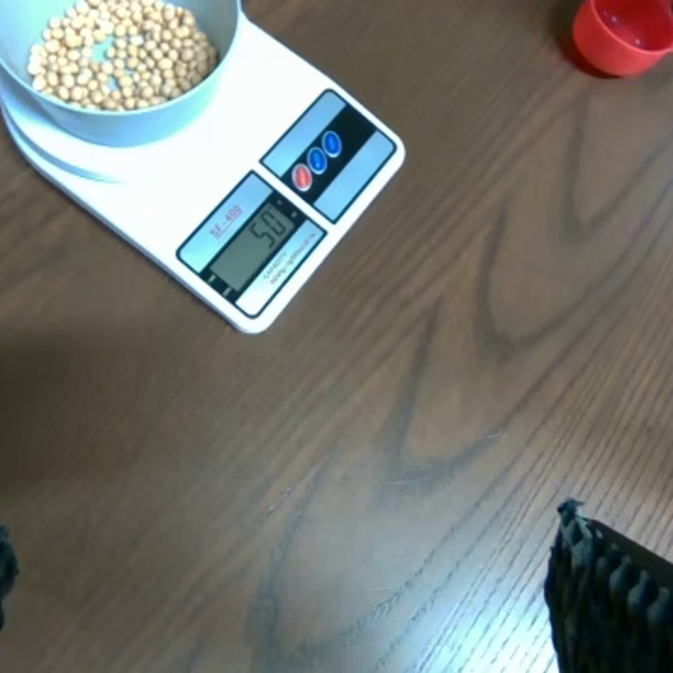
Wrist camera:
Along the tool axis, the white scale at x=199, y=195 sits beyond the tool tip by 26.1cm.
Relative to where the gripper currently aims, the bowl at x=12, y=43 lies 13.4cm to the left and 7.1cm up.
The forward distance from the fingertips along the tool axis to the bowl at x=12, y=43 is 25.8cm.
The gap between the jaw tips and the display is about 25.5cm.
The sideways correction needed to align the end effector with the white scale is 4.7cm to the left.
